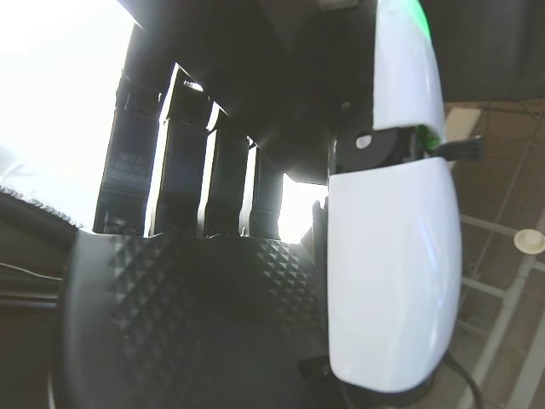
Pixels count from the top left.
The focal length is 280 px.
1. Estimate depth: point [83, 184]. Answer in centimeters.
~38.4 centimeters
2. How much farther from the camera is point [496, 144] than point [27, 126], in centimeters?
~207.6 centimeters
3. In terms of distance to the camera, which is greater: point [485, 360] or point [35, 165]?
point [485, 360]
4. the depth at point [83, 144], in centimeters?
~36.2 centimeters
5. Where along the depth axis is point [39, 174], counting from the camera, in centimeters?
~34.9 centimeters
